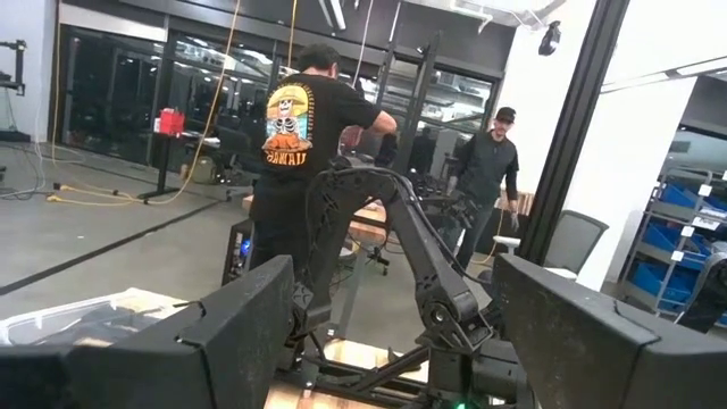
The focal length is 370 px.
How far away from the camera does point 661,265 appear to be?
4105mm

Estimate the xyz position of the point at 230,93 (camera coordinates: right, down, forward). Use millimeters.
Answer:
(-1625, -1370, 4388)

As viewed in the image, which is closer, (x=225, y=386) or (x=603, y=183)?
(x=225, y=386)

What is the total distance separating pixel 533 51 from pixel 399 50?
141.1 centimetres

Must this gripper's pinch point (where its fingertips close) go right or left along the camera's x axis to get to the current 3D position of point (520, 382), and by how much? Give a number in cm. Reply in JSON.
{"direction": "right", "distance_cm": 16.5}

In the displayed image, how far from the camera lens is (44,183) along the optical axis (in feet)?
12.445

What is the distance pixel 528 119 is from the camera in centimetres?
394.1

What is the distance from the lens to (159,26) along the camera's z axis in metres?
4.347

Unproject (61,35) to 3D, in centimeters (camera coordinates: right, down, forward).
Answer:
(-373.0, -211.6, 446.8)

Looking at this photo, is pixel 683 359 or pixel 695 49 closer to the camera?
pixel 683 359

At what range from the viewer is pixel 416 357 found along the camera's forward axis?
0.646 meters

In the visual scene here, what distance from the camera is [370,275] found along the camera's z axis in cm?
355.4

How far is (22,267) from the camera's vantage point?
2361 mm

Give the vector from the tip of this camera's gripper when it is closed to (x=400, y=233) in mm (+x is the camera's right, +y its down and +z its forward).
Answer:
(38, 16, 404)

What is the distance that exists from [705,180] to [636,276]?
1.278 meters

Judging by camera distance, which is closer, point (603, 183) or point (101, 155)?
point (603, 183)

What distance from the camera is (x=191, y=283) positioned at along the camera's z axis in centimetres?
265.4

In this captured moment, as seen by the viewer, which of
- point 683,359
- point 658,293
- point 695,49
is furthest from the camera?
point 658,293

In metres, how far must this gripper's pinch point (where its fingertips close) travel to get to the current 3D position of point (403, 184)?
0.422

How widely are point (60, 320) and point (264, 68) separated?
14.126ft

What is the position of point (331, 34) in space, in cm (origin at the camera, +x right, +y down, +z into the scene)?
(-38.4, -192.3, 406.1)

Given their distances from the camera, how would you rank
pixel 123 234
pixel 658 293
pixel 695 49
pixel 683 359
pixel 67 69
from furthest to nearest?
1. pixel 67 69
2. pixel 658 293
3. pixel 123 234
4. pixel 695 49
5. pixel 683 359

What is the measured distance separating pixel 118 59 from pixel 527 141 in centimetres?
495.1

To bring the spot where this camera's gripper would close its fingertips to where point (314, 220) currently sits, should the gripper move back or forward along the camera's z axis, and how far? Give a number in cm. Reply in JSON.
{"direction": "forward", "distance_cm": 51.2}

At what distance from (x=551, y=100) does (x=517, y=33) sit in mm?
809

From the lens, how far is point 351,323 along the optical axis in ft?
8.498

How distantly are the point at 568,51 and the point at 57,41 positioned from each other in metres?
5.902
